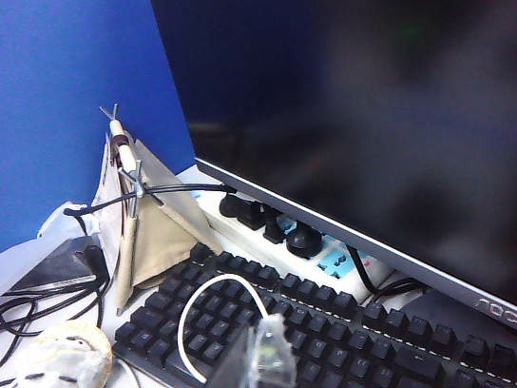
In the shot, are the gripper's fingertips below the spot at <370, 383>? No.
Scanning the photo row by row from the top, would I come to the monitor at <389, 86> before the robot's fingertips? Yes.
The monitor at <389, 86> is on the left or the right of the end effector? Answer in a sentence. In the photo, the monitor at <389, 86> is found to the right of the gripper.
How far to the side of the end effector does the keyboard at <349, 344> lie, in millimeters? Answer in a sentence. The sideways correction needed to align the end effector with the keyboard at <349, 344> is 49 mm to the right.
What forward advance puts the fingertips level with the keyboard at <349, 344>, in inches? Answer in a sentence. In the gripper's forward direction, the gap from the tips to the keyboard at <349, 344> measures 6.1 in.
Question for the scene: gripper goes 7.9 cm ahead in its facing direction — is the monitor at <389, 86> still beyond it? Yes.
